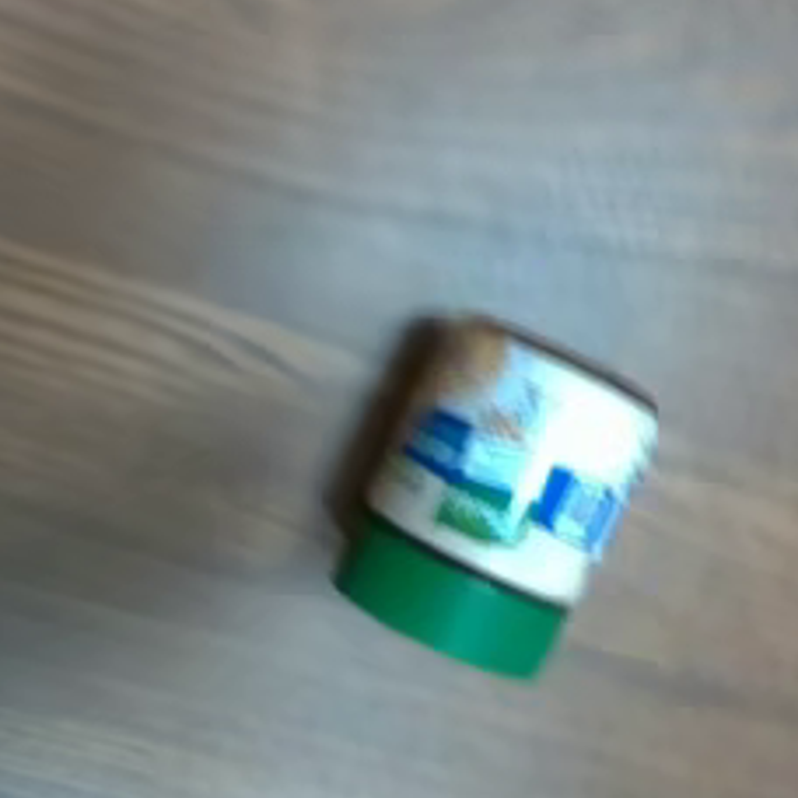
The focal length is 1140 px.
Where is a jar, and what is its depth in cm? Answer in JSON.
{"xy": [502, 498], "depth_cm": 29.1}
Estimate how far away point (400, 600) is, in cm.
29.8
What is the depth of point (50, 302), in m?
0.330
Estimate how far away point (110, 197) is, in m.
0.329
